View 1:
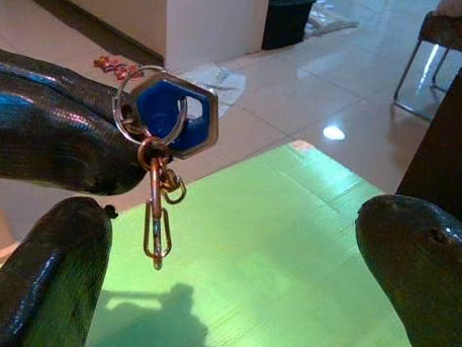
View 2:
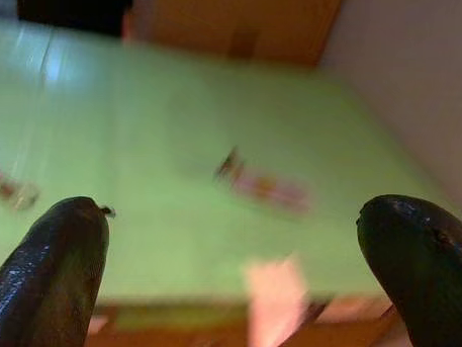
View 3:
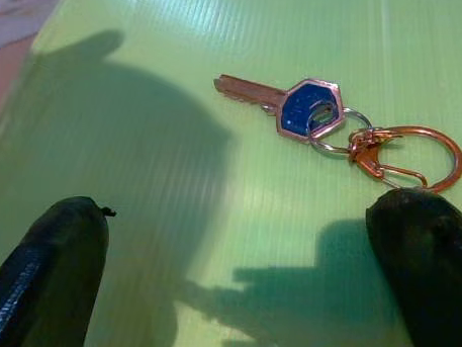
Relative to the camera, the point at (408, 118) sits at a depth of 12.3 cm.
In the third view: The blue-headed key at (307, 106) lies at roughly 12.8 cm from the camera.
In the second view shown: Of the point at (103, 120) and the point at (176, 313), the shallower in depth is the point at (176, 313).
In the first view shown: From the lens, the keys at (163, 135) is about 10.6 cm away.
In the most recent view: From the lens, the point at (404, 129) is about 12.0 cm away.
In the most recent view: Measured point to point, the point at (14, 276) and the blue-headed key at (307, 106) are 9.5 cm apart.
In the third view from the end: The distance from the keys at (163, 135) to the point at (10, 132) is 4.0 cm.
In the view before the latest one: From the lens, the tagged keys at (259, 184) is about 41.9 cm away.
